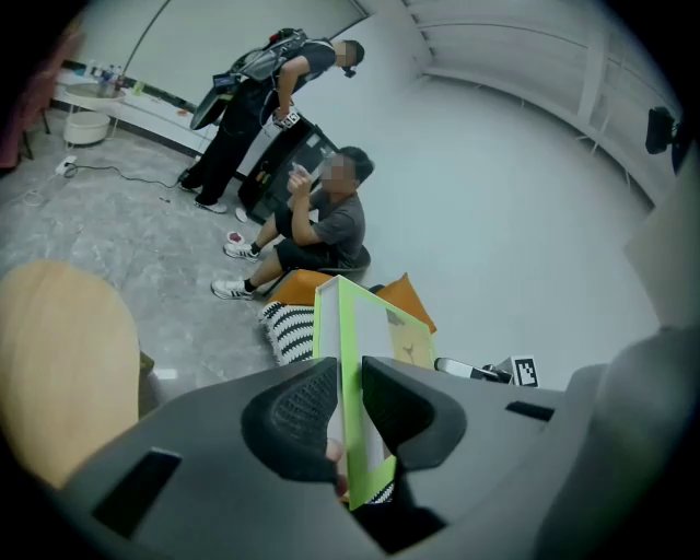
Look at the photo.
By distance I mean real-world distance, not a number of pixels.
How far do you reckon the spot at pixel (x=329, y=166) is from the spot at pixel (x=329, y=223)?
30.3 centimeters.

Of the spot at pixel (x=224, y=196) and the spot at pixel (x=347, y=205), which one is farther from the camera?
The spot at pixel (x=224, y=196).

how far away is the spot at pixel (x=295, y=343) from the camera in this shot
66.0 centimeters.

